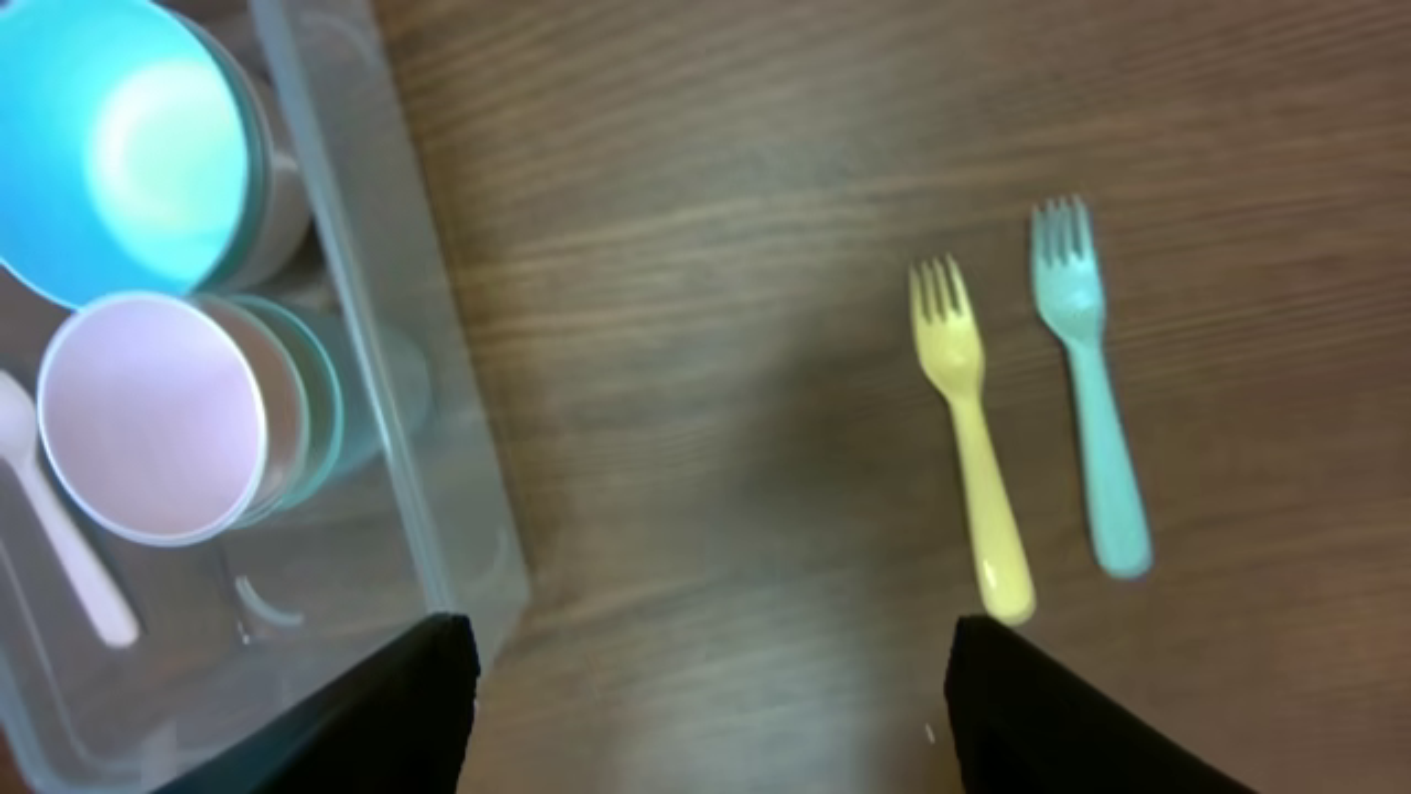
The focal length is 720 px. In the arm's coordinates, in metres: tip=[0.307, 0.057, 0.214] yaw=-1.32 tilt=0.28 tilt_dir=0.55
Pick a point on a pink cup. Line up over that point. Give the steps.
Pink cup: pixel (155, 422)
Spot straight below the gripper: (745, 390)
Gap right in the picture ≈ -0.177 m
Gap up in the picture ≈ 0.005 m, after correcting for the viewing angle (in raw pixels, the point is below the landing spot)
Picture right, in the arm's axes = (cos(yaw), sin(yaw)) = (cos(-1.32), sin(-1.32)) = (0.248, -0.969)
Picture up, in the arm's axes = (-sin(yaw), cos(yaw)) = (0.969, 0.248)
Move = gap right × picture right + gap up × picture up = -0.177 × (0.248, -0.969) + 0.005 × (0.969, 0.248) = (-0.039, 0.173) m
Target = tip + move = (0.307, 0.057) + (-0.039, 0.173) = (0.268, 0.230) m
Distance to move = √((-0.039)² + 0.173²) = 0.177 m
Lined up already (within 0.02 m)? 0.177 ≥ 0.02, so no
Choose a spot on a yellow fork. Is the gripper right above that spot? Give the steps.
Yellow fork: pixel (942, 318)
Spot straight below the gripper: (745, 390)
Gap right in the picture ≈ 0.083 m
Gap up in the picture ≈ 0.033 m
Picture right, in the arm's axes = (cos(yaw), sin(yaw)) = (cos(-1.32), sin(-1.32)) = (0.248, -0.969)
Picture up, in the arm's axes = (-sin(yaw), cos(yaw)) = (0.969, 0.248)
Move = gap right × picture right + gap up × picture up = 0.083 × (0.248, -0.969) + 0.033 × (0.969, 0.248) = (0.053, -0.072) m
Target = tip + move = (0.307, 0.057) + (0.053, -0.072) = (0.360, -0.015) m
Distance to move = √(0.053² + (-0.072)²) = 0.089 m
Lined up (within 0.02 m)? 0.089 ≥ 0.02, so no
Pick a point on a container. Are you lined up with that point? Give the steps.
Container: pixel (267, 605)
Spot straight below the gripper: (745, 390)
Gap right in the picture ≈ -0.242 m
Gap up in the picture ≈ -0.116 m
Picture right, in the arm's axes = (cos(yaw), sin(yaw)) = (cos(-1.32), sin(-1.32)) = (0.248, -0.969)
Picture up, in the arm's axes = (-sin(yaw), cos(yaw)) = (0.969, 0.248)
Move = gap right × picture right + gap up × picture up = -0.242 × (0.248, -0.969) + (-0.116) × (0.969, 0.248) = (-0.172, 0.206) m
Target = tip + move = (0.307, 0.057) + (-0.172, 0.206) = (0.135, 0.263) m
Distance to move = √((-0.172)² + 0.206²) = 0.268 m
Lined up (within 0.02 m)? 0.268 ≥ 0.02, so no
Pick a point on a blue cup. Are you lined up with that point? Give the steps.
Blue cup: pixel (128, 155)
Spot straight below the gripper: (745, 390)
Gap right in the picture ≈ -0.270 m
Gap up in the picture ≈ 0.101 m
Picture right, in the arm's axes = (cos(yaw), sin(yaw)) = (cos(-1.32), sin(-1.32)) = (0.248, -0.969)
Picture up, in the arm's axes = (-sin(yaw), cos(yaw)) = (0.969, 0.248)
Move = gap right × picture right + gap up × picture up = -0.270 × (0.248, -0.969) + 0.101 × (0.969, 0.248) = (0.031, 0.287) m
Target = tip + move = (0.307, 0.057) + (0.031, 0.287) = (0.338, 0.344) m
Distance to move = √(0.031² + 0.287²) = 0.289 m
Lined up (within 0.02 m)? 0.289 ≥ 0.02, so no
